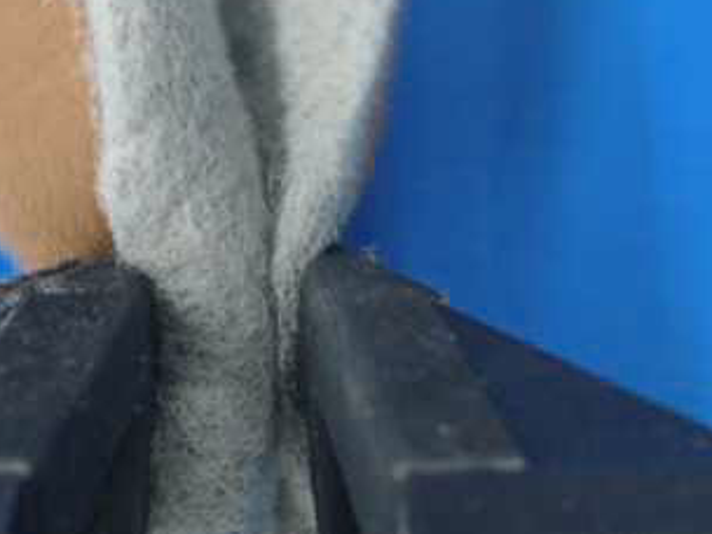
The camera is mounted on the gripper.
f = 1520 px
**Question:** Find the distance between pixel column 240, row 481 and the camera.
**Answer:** 154 millimeters from the camera.

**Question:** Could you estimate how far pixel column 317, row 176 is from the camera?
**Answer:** Roughly 153 millimeters.

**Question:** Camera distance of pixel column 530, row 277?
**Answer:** Approximately 184 millimeters.

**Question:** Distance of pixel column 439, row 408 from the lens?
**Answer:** I'd estimate 96 millimeters.

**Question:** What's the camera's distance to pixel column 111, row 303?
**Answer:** 125 millimeters.

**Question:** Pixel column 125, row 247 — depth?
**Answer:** The camera is 144 millimeters from pixel column 125, row 247.

